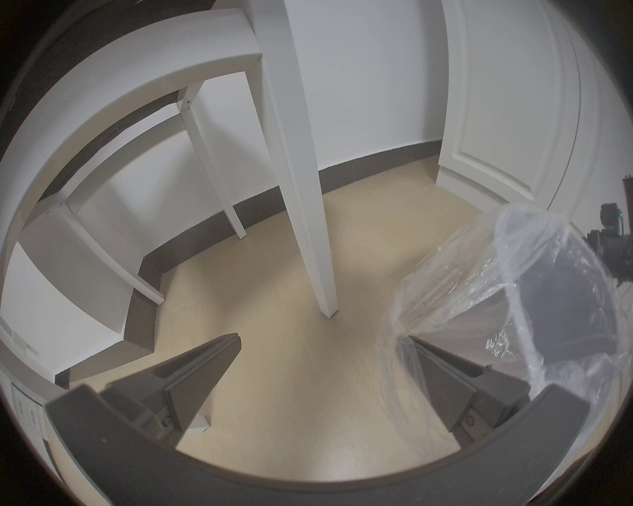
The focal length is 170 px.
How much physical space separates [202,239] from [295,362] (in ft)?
1.52

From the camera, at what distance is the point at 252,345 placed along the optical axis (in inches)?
11.51

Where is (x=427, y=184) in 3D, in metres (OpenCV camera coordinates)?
(0.442, -0.276, 0.577)

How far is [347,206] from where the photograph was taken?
545 millimetres

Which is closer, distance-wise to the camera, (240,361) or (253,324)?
(240,361)

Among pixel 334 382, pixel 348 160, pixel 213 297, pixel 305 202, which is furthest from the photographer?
pixel 348 160

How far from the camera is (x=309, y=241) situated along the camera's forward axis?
16.8 centimetres

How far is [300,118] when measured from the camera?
94mm

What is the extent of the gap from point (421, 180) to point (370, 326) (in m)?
0.64

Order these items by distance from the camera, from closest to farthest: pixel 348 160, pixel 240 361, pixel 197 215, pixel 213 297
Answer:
1. pixel 240 361
2. pixel 213 297
3. pixel 197 215
4. pixel 348 160

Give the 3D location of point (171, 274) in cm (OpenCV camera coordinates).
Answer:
(-48.8, 6.9, 46.4)

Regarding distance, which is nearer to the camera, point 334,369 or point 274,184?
point 334,369

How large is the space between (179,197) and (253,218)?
236mm

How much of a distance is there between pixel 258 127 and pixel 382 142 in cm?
48.2

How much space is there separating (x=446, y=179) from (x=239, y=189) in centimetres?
72.6

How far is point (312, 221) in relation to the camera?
15.4 cm

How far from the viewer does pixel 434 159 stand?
73.6cm

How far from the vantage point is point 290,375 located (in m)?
0.25

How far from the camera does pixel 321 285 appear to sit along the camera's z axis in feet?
0.74

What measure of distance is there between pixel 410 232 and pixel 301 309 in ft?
1.14

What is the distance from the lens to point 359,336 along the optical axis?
0.28 meters

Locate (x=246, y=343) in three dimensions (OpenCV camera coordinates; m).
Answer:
(-0.136, 0.175, 0.296)

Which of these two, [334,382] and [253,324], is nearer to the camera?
[334,382]
